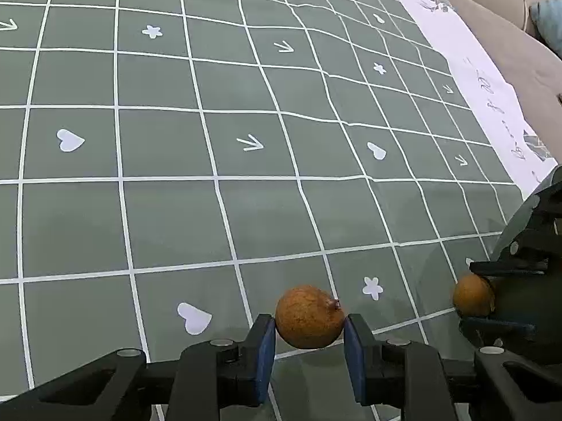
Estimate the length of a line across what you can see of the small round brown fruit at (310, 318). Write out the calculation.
True size ≈ 2.3 cm
Opposite edges: (310, 285), (310, 349)
Apparent size = 349 − 285 = 64 px
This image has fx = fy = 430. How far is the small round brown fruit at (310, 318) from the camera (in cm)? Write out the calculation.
Depth = focal length × true size ÷ apparent size = 430 × 2.3 ÷ 64 = 15.5 cm
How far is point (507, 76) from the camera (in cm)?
55.4
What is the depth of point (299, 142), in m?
0.260
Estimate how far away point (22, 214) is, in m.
0.156
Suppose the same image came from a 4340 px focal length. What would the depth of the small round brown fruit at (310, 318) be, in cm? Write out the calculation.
Depth = focal length × true size ÷ apparent size = 4340 × 2.3 ÷ 64 = 156.0 cm
